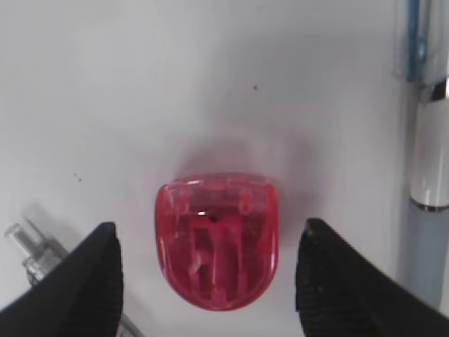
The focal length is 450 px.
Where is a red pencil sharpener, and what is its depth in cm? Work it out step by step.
Position in the image: (215, 219)
Endpoints: (216, 174), (216, 309)
Size in pixels = 309 − 174 = 135 px
Real size ≈ 4.1 cm
Distance from the camera = focal length × real size / size in pixels = 450 × 4.1 / 135 = 13.7 cm
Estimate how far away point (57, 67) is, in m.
0.135
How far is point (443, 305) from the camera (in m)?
0.153
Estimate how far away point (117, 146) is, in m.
0.143
